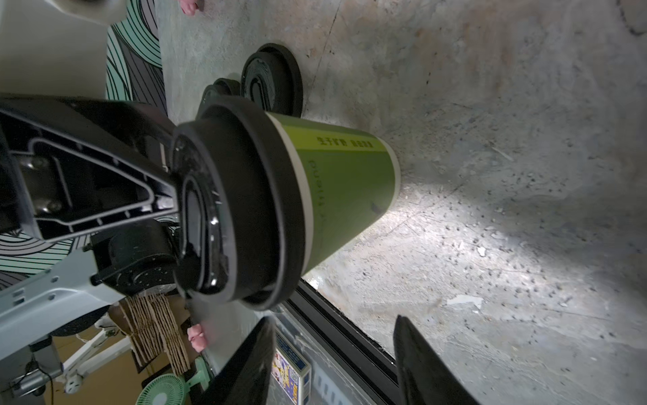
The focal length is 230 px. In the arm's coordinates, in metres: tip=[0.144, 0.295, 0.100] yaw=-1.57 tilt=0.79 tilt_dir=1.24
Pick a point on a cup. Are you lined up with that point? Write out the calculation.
Cup: at (344, 189)
Spot straight below the gripper: (422, 252)
Error right in the image ≈ -0.012 m
Error up in the image ≈ 0.050 m
Image right, in the arm's axes = (cos(yaw), sin(yaw)) = (cos(-1.57), sin(-1.57)) = (0.001, -1.000)
Image up, in the arm's axes = (-sin(yaw), cos(yaw)) = (1.000, 0.001)
Move = error right * image right + error up * image up = -0.012 * (0.001, -1.000) + 0.050 * (1.000, 0.001) = (0.050, 0.012) m
Target = tip + move = (0.144, 0.295) + (0.050, 0.012) = (0.194, 0.307) m
Distance to move = sqrt(0.050^2 + 0.012^2) = 0.051 m
Lined up (within 0.02 m)? 0.051 >= 0.02, so no
